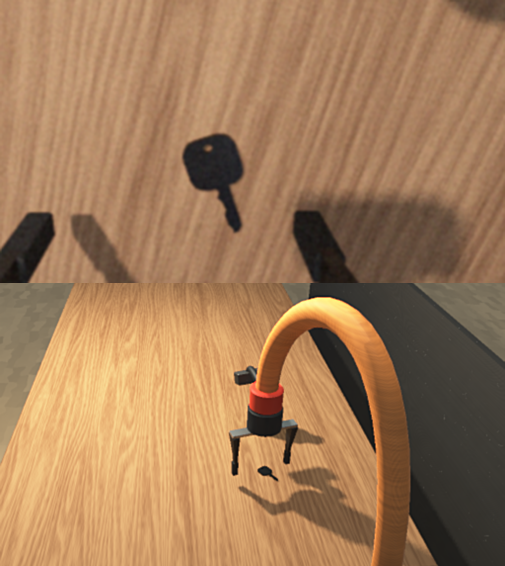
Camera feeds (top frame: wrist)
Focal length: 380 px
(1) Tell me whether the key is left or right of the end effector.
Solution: For the key, it's right.
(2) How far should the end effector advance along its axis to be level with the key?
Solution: 22 mm ahead.
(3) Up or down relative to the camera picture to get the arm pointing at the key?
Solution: Up.
